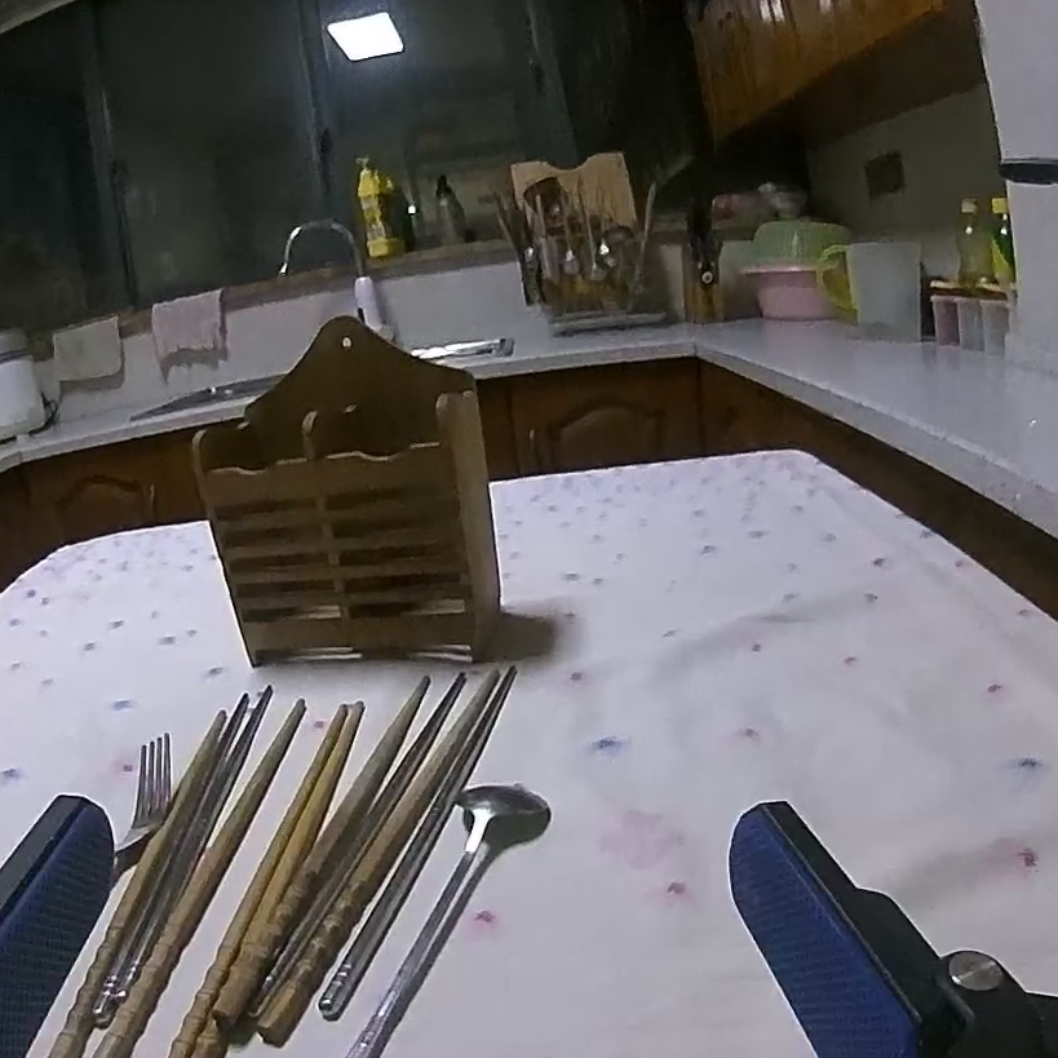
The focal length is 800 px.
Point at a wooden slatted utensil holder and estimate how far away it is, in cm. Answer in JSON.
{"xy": [355, 535], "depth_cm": 41.5}
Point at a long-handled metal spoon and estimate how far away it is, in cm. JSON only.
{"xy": [414, 968], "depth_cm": 22.4}
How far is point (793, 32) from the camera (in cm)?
106.8
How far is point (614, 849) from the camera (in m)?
0.26
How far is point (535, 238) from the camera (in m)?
1.66
